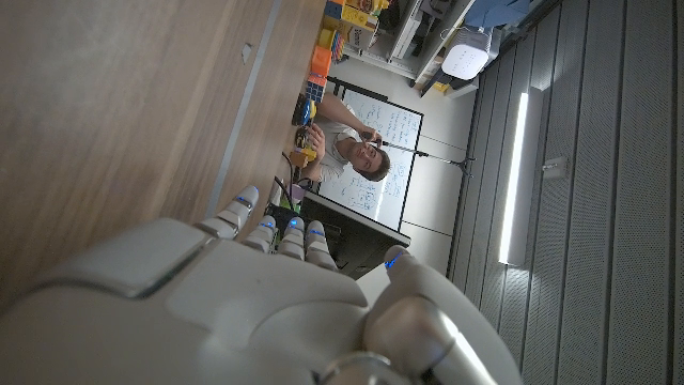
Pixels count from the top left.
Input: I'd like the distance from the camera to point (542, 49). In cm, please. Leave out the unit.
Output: 193.1
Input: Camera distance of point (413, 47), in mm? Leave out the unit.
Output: 2294
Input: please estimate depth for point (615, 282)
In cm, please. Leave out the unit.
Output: 112.2
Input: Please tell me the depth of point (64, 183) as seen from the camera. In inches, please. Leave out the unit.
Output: 3.8
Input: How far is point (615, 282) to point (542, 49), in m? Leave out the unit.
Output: 1.731
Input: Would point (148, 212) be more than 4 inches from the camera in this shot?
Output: yes
